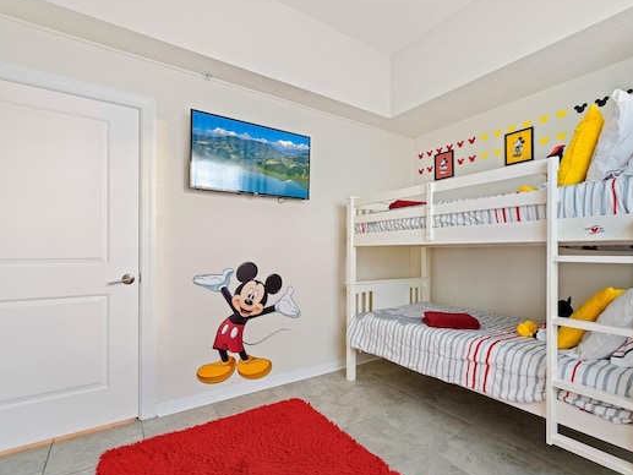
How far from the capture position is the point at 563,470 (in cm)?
159

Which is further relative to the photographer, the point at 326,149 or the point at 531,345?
the point at 326,149

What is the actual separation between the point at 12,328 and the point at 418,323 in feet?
8.00

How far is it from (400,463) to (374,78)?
9.41 ft

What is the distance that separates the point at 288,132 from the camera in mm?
2768

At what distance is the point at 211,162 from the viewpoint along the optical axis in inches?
96.0

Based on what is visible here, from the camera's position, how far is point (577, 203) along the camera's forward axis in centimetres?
151

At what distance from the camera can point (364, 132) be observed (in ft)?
11.0

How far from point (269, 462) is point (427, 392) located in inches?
54.2

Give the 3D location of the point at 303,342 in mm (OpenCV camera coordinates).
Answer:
(-108, 903, 2925)

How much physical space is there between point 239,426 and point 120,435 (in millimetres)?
693

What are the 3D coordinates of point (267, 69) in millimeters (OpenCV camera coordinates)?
(-339, -1190, 2450)

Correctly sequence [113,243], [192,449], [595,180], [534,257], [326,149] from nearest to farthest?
[595,180] → [192,449] → [113,243] → [534,257] → [326,149]

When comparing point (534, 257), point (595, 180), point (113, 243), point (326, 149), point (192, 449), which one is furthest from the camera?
point (326, 149)

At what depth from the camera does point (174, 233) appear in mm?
2382

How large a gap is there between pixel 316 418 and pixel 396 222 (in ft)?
4.76

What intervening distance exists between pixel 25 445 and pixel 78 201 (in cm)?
140

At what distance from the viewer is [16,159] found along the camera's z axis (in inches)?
77.3

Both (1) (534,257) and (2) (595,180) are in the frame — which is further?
(1) (534,257)

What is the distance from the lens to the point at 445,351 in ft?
6.64

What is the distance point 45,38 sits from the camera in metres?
2.03

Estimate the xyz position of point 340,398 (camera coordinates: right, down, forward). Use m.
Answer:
(0.19, 1.19, 2.48)
